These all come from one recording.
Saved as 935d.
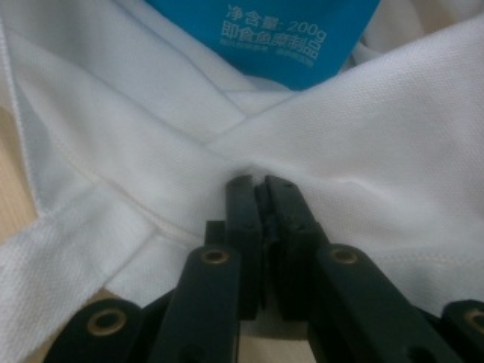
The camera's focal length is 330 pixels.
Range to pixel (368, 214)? It's roughly 112 mm from the lens.
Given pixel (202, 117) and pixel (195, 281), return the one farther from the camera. Pixel (202, 117) is more distant.
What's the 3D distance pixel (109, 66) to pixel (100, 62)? About 4 mm, straight-line.
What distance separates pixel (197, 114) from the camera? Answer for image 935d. Around 120 mm.
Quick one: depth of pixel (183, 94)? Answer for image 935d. I'd estimate 122 mm.
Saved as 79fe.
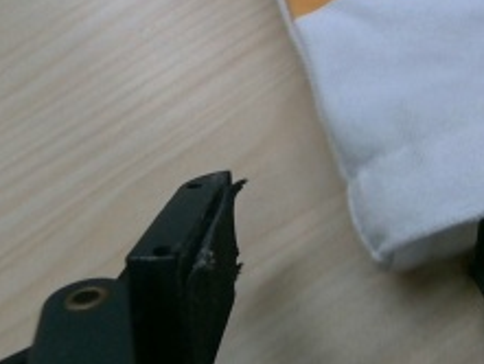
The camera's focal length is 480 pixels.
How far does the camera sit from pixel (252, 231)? It's roughly 129 mm from the lens.
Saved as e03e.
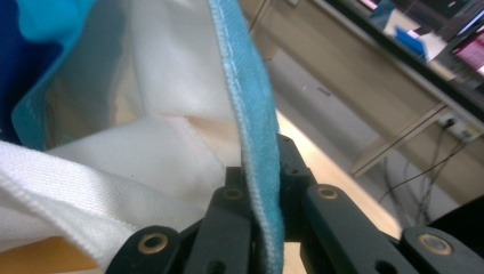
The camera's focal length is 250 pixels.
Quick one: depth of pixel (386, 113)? Around 1471 mm.
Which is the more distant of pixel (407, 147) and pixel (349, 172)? I'd go with pixel (349, 172).
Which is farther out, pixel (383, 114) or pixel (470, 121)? It would be pixel (383, 114).
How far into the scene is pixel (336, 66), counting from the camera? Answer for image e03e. Approximately 1547 mm.
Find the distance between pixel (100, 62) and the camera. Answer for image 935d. It's about 122 mm away.
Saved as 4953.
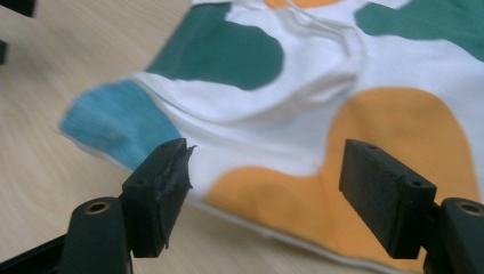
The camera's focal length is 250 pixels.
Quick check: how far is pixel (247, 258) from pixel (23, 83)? That's roughly 278 mm.
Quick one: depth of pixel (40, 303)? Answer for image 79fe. Approximately 141 mm.
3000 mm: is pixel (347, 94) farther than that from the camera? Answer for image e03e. no
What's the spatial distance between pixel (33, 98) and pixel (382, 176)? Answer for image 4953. Just about 300 mm.
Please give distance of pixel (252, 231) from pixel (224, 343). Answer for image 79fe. Looks like 29 mm.
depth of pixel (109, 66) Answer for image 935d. Depth: 122 mm.
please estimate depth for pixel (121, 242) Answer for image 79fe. About 142 mm.
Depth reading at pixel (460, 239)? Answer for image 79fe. Around 87 mm.
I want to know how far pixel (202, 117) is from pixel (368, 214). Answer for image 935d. roughly 67 mm
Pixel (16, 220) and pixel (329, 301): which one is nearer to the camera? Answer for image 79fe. Looks like pixel (329, 301).
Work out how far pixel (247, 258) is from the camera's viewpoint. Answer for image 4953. The camera is 164 mm from pixel (247, 258).
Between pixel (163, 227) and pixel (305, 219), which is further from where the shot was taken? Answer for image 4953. Pixel (305, 219), I'd say.
